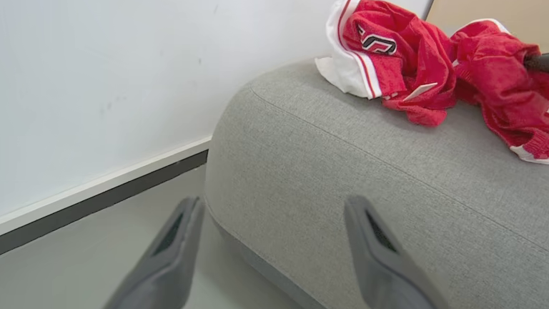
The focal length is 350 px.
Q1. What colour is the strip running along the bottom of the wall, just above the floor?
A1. The strip just above the floor is black.

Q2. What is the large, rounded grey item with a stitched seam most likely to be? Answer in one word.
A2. Sofa

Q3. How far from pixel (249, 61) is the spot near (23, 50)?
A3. roughly 18.7 inches

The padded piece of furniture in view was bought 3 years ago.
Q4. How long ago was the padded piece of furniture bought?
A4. 3 years ago

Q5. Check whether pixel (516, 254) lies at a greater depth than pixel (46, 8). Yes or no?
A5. no

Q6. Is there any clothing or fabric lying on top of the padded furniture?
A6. Yes, there is.

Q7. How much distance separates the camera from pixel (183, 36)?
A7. roughly 25.7 inches

